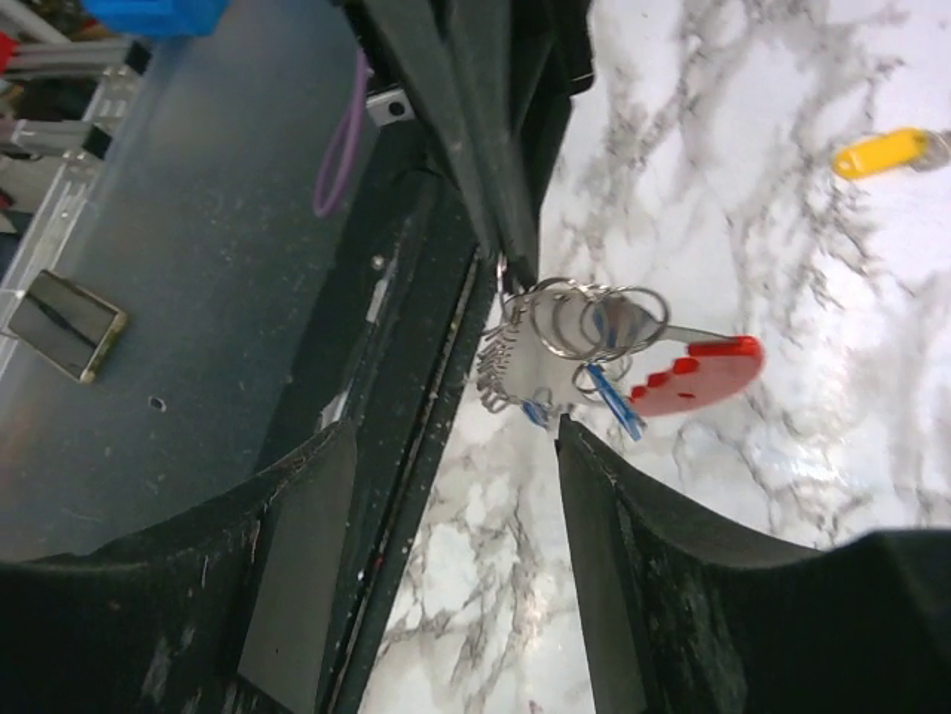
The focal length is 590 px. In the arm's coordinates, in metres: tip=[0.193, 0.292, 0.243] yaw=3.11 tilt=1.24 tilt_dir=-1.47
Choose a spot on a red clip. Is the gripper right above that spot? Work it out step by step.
Red clip: at (715, 371)
Going straight down, the gripper lands at: (602, 512)
Gap right in the picture: about 0.065 m
Gap up in the picture: about 0.023 m
Picture right, in the arm's axes = (cos(yaw), sin(yaw)) = (cos(3.11), sin(3.11)) = (-1.000, 0.032)
Picture up, in the arm's axes = (-sin(yaw), cos(yaw)) = (-0.032, -1.000)
Move = gap right * picture right + gap up * picture up = 0.065 * (-1.000, 0.032) + 0.023 * (-0.032, -1.000) = (-0.066, -0.021) m
Target = tip + move = (0.193, 0.292) + (-0.066, -0.021) = (0.127, 0.271) m
Distance to move = sqrt((-0.066)^2 + (-0.021)^2) = 0.069 m
Lined up (within 0.02 m)? 0.069 >= 0.02, so no
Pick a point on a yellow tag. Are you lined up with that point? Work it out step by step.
Yellow tag: at (886, 152)
Going straight down, the gripper lands at: (602, 512)
Gap right in the picture: about 0.189 m
Gap up in the picture: about 0.202 m
Picture right, in the arm's axes = (cos(yaw), sin(yaw)) = (cos(3.11), sin(3.11)) = (-1.000, 0.032)
Picture up, in the arm's axes = (-sin(yaw), cos(yaw)) = (-0.032, -1.000)
Move = gap right * picture right + gap up * picture up = 0.189 * (-1.000, 0.032) + 0.202 * (-0.032, -1.000) = (-0.195, -0.196) m
Target = tip + move = (0.193, 0.292) + (-0.195, -0.196) = (-0.002, 0.096) m
Distance to move = sqrt((-0.195)^2 + (-0.196)^2) = 0.276 m
Lined up (within 0.02 m)? 0.276 >= 0.02, so no
